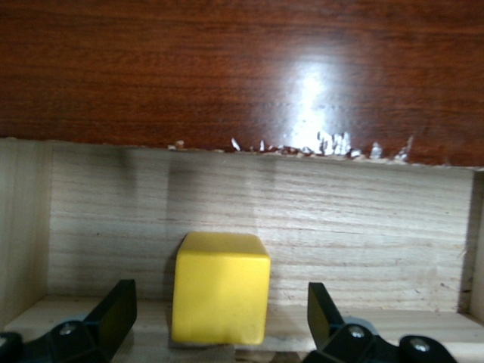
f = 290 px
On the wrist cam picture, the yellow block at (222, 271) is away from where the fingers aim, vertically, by 1.4 cm up.
